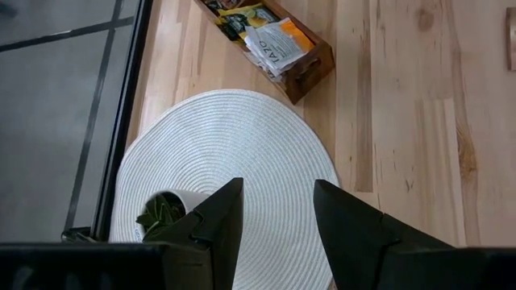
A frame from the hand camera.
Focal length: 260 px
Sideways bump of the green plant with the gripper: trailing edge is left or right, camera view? right
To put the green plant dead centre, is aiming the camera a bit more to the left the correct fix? yes
